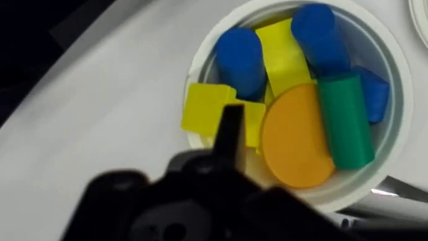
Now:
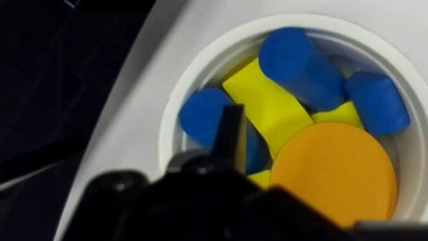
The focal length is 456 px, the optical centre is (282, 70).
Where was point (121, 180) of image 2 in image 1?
on the gripper
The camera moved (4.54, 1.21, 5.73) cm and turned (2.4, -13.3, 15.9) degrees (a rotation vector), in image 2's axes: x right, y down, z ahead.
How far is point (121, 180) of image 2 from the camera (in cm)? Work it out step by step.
In image 1: it moves with the camera, so can't triangulate
Depth by eye ≈ 10.6 cm
